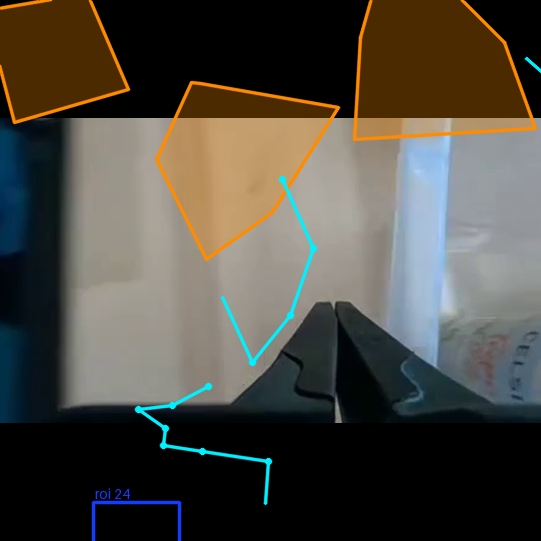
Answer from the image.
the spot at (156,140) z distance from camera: 0.256 m
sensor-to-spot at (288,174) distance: 0.247 m
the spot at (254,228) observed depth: 0.245 m
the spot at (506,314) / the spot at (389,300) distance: 0.071 m
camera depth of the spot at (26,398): 0.243 m
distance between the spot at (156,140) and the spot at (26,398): 0.173 m
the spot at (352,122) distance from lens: 0.248 m
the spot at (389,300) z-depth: 0.233 m
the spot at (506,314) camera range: 0.225 m
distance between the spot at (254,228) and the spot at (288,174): 0.041 m
